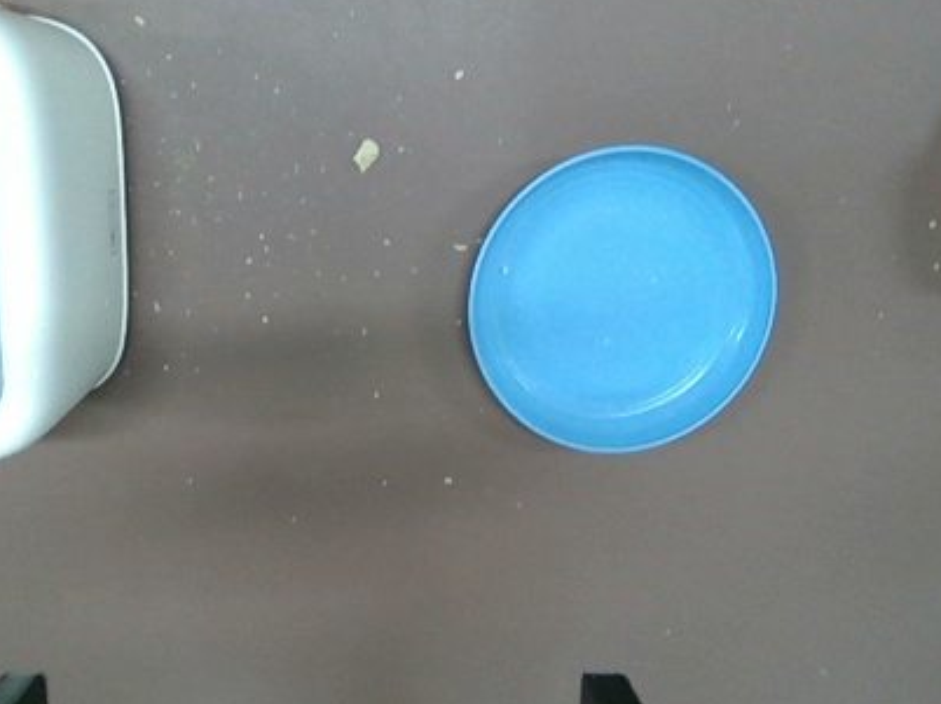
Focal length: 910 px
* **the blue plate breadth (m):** 0.197
